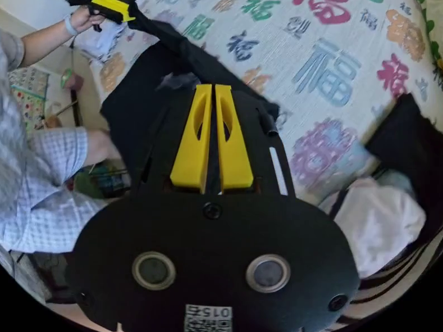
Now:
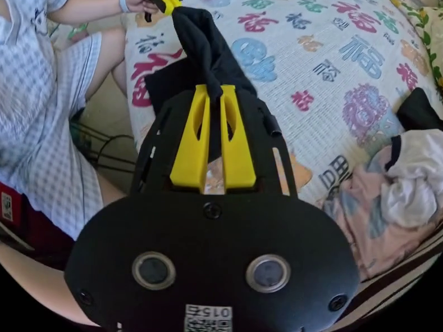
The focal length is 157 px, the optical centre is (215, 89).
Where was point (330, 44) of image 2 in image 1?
[281, 72]
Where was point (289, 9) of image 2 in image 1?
[231, 27]
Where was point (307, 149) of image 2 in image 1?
hidden
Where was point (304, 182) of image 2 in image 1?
hidden
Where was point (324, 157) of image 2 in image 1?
hidden
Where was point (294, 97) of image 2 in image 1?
hidden
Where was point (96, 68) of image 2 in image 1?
[91, 143]
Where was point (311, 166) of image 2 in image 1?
hidden
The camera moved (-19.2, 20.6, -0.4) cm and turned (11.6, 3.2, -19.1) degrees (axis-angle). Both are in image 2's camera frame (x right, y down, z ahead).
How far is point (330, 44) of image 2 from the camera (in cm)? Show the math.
In image 1: (281, 72)
Lens distortion: too large to triangulate
Depth: about 35.9 cm
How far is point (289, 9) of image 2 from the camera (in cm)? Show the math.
In image 1: (231, 27)
Lens distortion: too large to triangulate
Depth: about 46.7 cm
